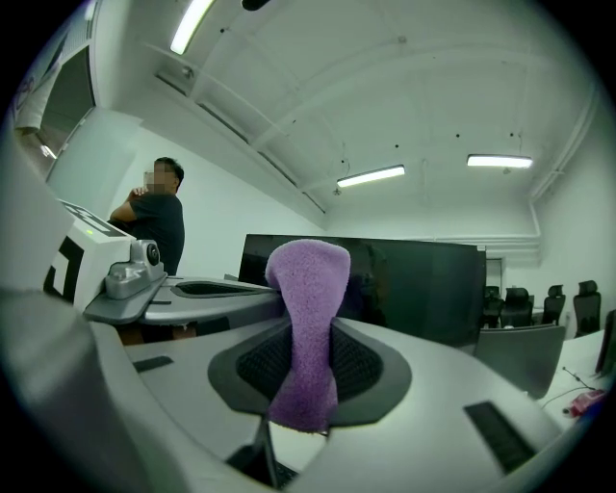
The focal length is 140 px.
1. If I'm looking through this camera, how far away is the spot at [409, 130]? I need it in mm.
1665 mm
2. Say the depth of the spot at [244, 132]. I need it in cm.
234.9 cm
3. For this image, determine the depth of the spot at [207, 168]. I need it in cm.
188.8 cm
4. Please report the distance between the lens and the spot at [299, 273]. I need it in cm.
10.0 cm
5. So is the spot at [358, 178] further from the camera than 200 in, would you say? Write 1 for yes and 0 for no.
0
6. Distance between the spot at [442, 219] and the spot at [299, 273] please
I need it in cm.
354.5 cm
